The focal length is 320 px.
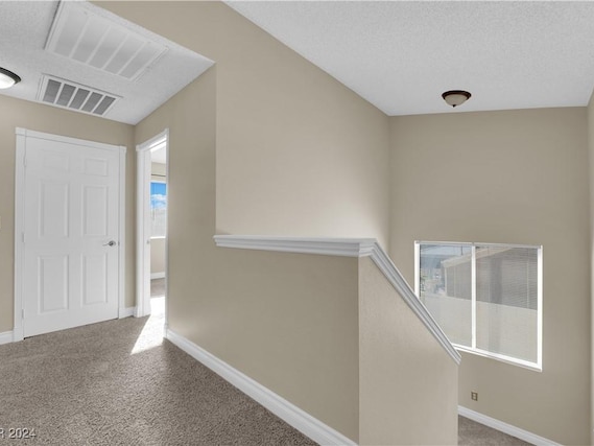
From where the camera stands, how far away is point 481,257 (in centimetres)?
407

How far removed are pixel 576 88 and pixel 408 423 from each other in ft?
11.7

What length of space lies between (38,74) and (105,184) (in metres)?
1.24

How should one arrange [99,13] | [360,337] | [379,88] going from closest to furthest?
[360,337] < [99,13] < [379,88]

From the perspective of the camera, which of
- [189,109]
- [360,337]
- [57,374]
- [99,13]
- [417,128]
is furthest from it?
[417,128]

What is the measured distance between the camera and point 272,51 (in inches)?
112

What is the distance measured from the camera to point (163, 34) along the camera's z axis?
219cm

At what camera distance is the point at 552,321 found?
3.58 metres

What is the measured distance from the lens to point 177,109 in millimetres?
2968

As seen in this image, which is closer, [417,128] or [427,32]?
[427,32]

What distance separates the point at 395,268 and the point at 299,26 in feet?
7.27

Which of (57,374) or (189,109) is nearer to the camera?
(57,374)

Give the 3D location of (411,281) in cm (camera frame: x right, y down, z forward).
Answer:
(164, 83, 448)

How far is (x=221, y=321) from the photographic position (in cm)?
228

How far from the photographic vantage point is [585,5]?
203 cm

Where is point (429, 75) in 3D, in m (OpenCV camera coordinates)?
(1.35, -1.50, 3.20)

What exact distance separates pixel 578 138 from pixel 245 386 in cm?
430

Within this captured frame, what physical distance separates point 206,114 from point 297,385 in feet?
6.65

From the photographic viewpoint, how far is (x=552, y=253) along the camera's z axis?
11.7ft

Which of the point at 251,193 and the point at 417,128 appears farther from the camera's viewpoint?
the point at 417,128

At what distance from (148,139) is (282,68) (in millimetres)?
1643

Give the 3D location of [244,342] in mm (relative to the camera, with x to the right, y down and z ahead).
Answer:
(-330, 759, 2056)

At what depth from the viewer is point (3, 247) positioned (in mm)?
3022
